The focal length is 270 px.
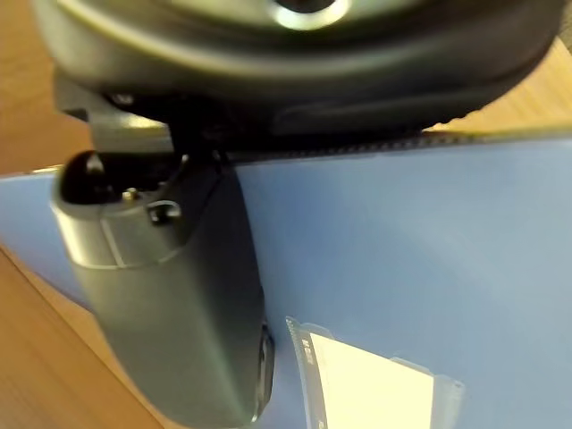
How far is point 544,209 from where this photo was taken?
1.97 inches

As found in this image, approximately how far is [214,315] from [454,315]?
60 millimetres

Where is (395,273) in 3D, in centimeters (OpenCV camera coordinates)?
(2.6, 1.4, 6.9)

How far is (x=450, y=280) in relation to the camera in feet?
0.211

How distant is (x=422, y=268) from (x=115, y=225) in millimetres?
66

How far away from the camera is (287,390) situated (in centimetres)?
12.1

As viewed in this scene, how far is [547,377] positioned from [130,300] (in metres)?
0.103

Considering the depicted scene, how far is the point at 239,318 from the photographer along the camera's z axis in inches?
2.92

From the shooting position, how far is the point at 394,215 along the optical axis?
62 mm

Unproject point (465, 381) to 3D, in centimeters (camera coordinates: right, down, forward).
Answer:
(5.1, 4.8, 8.0)

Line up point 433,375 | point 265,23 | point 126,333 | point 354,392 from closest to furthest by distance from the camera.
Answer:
point 265,23 < point 126,333 < point 433,375 < point 354,392

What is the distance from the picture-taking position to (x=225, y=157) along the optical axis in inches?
2.74

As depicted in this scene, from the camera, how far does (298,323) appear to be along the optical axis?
9.3 centimetres

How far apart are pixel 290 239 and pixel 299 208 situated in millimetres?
11

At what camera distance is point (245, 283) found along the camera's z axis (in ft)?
0.252

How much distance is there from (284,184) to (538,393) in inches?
3.52

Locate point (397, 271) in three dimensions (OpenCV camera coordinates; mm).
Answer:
(27, 13, 69)

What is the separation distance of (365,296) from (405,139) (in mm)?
43

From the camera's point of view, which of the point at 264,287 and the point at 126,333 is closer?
the point at 126,333

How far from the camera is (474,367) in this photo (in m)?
0.075

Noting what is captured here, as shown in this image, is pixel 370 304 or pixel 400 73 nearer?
pixel 400 73

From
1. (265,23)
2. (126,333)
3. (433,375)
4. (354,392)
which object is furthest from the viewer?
(354,392)

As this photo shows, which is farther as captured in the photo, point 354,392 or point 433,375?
point 354,392
